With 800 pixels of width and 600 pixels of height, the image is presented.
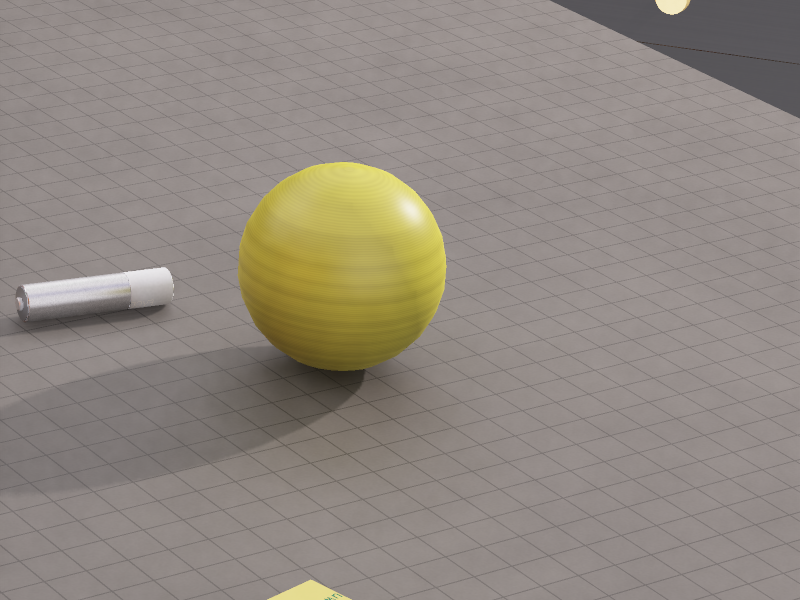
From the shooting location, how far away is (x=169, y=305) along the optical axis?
3.075 ft

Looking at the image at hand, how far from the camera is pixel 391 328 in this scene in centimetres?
88.1

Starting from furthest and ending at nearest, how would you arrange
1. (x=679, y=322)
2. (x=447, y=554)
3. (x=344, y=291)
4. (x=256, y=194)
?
(x=256, y=194), (x=679, y=322), (x=344, y=291), (x=447, y=554)

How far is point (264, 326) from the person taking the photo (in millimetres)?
889

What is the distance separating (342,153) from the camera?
106.0cm

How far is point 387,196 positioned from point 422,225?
0.013 metres

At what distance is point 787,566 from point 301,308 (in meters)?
0.149

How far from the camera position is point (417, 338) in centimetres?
89.8

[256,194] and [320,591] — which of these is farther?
[256,194]

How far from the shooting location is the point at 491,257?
989mm

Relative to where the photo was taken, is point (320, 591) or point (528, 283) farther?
point (528, 283)

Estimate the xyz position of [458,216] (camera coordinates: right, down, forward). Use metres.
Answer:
(0.018, -0.026, 1.017)

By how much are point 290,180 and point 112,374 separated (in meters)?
0.071

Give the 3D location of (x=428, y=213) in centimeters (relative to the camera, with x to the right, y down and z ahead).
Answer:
(0.8, -2.3, 89.3)

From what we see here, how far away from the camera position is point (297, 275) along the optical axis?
874mm

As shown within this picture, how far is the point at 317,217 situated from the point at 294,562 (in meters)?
0.113

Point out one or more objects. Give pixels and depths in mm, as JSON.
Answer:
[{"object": "ball", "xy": [342, 266], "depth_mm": 871}]

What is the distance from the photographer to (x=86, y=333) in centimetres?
91.5
